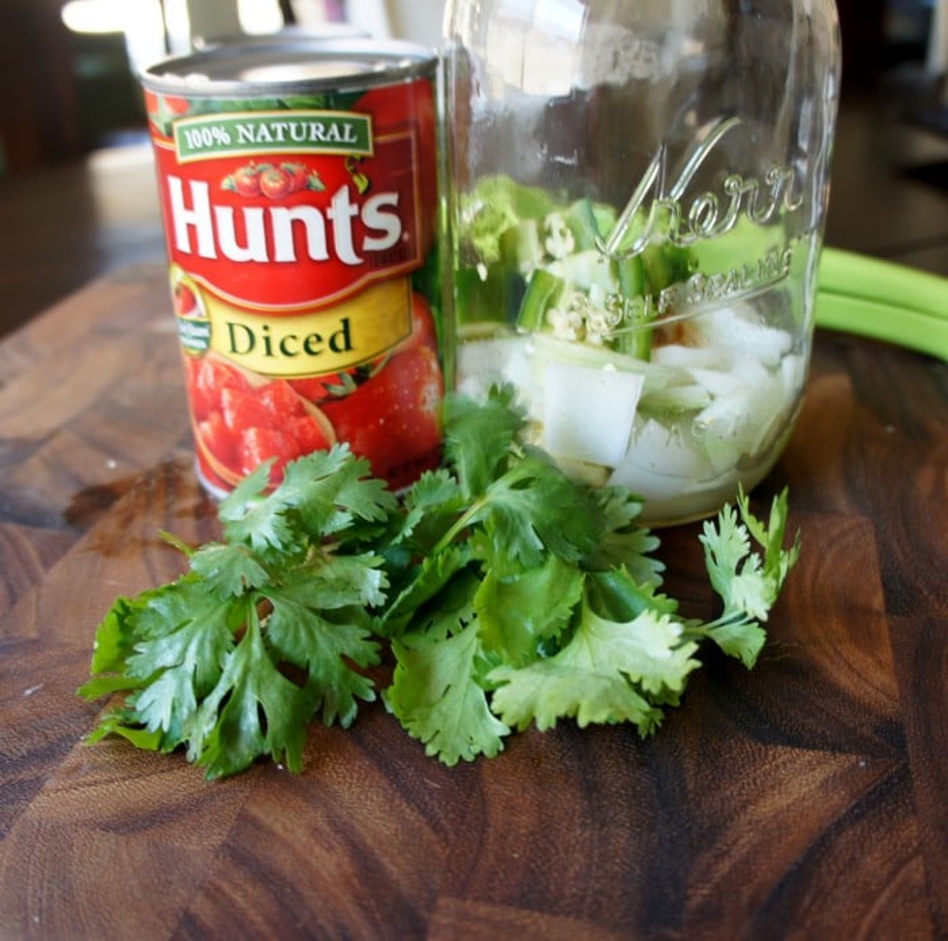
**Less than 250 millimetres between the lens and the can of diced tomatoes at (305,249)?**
No.

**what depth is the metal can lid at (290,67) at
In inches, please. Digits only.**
18.8

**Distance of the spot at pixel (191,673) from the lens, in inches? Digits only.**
15.0

